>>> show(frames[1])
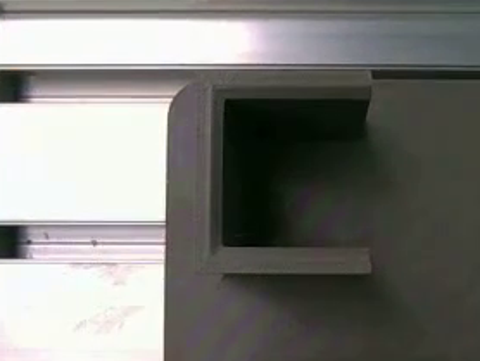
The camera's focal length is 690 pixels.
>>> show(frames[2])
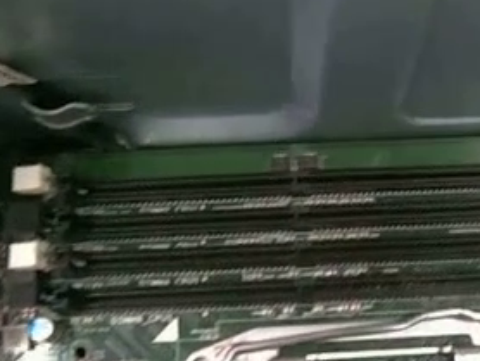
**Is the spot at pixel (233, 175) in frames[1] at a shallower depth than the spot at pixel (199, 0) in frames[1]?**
Yes

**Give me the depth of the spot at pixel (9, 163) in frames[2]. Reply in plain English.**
20.4 cm or so.

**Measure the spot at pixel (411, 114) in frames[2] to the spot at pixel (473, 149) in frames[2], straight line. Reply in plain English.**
Straight line: 2.3 cm.

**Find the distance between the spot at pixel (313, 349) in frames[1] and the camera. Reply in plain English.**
Depth: 16.2 cm.

